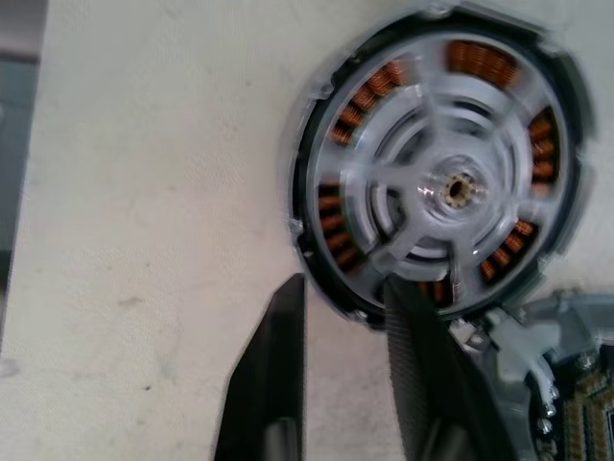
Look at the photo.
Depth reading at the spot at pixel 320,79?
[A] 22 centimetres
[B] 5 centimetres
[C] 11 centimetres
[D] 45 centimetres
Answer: C
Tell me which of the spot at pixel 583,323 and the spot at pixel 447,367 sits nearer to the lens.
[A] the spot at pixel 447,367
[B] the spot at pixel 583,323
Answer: A
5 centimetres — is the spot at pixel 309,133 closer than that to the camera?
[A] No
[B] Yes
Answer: A
